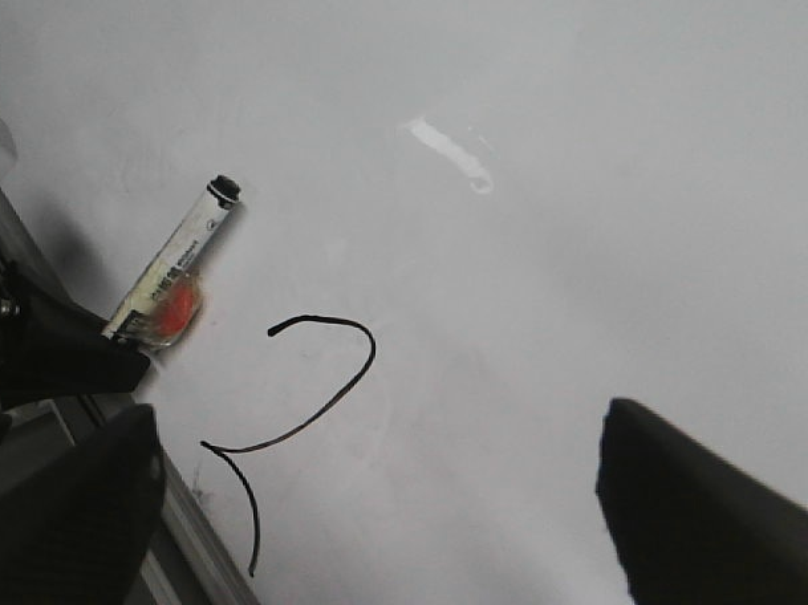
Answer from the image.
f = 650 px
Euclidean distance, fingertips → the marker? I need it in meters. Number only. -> 0.240
